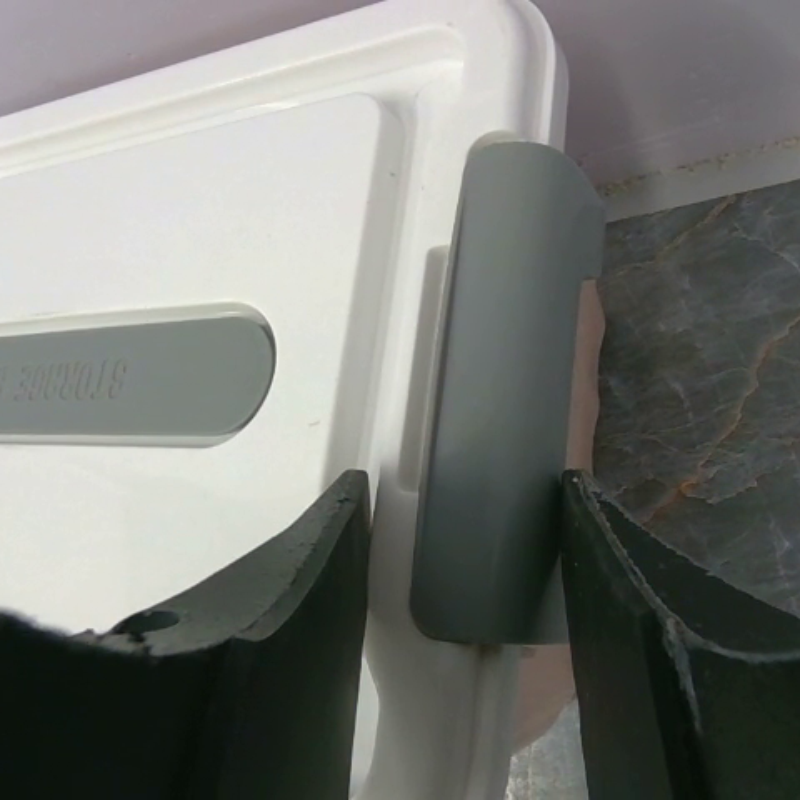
the lid camera distance:
19.7 centimetres
the grey latch at (525, 249) camera distance:
14.8 centimetres
the grey latch at (525, 249) width estimate:
2.6 centimetres
real length of the grey latch at (525, 249):
10.1 centimetres
